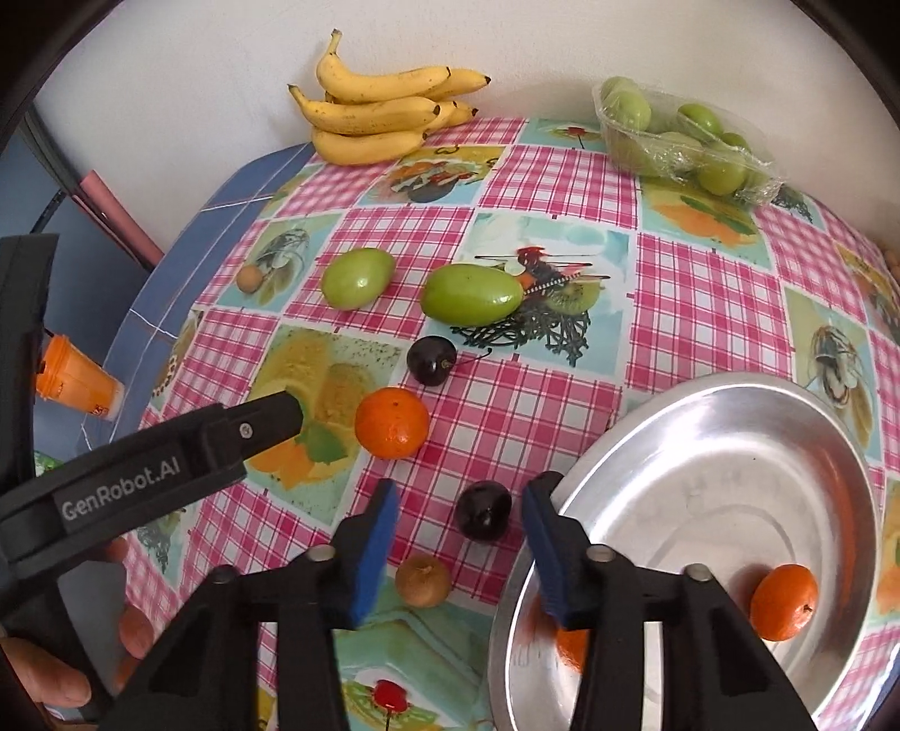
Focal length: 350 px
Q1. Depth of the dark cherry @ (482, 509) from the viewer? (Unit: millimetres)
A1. Approximately 139 mm

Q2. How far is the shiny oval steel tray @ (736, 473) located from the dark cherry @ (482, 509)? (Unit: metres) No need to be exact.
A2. Approximately 0.14 m

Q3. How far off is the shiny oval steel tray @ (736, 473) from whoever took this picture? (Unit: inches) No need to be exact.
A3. Approximately 5 in

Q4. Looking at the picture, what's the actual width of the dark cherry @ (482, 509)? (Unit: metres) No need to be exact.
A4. Approximately 0.02 m

